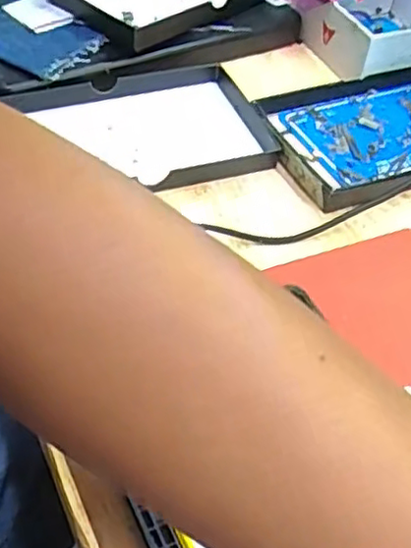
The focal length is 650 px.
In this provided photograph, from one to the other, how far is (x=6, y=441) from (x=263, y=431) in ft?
1.313

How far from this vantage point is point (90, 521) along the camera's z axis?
0.262 metres

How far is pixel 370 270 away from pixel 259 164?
0.100m

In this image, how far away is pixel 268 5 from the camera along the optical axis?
0.526m

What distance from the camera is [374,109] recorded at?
0.461m

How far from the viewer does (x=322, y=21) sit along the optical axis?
1.632ft

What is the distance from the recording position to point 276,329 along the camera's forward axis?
0.143 meters

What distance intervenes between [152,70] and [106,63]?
1.29 inches

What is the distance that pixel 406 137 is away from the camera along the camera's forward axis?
1.441 ft

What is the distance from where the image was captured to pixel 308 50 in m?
0.538

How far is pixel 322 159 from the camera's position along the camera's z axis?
0.422 metres

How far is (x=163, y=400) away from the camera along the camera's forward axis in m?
0.134

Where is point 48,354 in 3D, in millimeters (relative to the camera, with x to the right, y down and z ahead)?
(-34, 17, 139)

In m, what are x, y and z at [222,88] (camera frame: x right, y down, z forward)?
(0.012, -0.136, 0.475)

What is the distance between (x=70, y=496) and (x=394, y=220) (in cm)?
24.5

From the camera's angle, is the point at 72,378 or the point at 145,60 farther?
the point at 145,60

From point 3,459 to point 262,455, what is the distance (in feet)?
1.297

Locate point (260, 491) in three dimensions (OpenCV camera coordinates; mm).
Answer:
(11, 44, 131)

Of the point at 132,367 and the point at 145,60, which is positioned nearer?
the point at 132,367
